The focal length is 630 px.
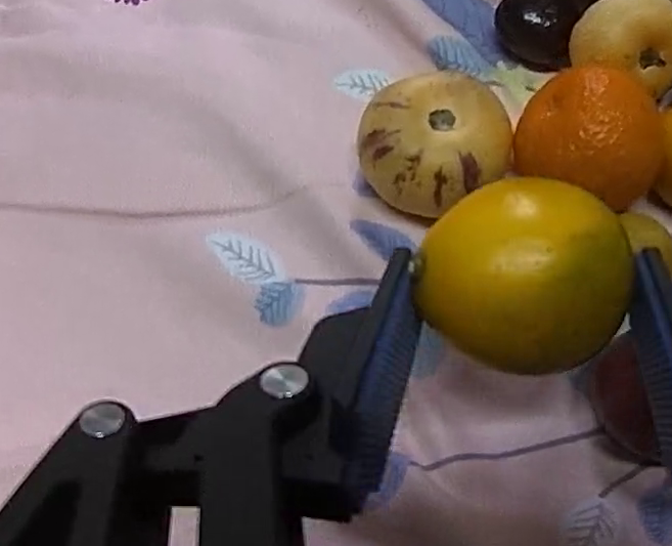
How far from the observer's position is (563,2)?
201 millimetres

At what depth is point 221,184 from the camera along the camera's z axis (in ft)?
0.65

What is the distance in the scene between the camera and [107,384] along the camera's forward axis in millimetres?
172

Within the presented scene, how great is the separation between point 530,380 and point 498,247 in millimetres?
78

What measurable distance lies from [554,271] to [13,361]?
158mm

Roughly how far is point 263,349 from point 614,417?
0.09 m

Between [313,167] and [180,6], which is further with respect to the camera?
[180,6]

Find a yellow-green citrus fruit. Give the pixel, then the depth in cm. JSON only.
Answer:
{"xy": [525, 273], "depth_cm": 10.0}

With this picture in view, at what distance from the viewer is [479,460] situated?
15.5 centimetres

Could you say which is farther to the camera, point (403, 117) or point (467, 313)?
point (403, 117)

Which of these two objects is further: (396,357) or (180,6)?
(180,6)

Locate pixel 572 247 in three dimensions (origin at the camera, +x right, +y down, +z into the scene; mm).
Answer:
(39, -4, 100)

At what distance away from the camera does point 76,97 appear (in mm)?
214

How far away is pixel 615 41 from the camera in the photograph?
181 mm

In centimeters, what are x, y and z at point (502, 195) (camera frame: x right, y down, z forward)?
(2.9, -1.4, 10.8)

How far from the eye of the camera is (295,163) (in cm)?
19.9

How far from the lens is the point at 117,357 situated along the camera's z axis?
0.17m
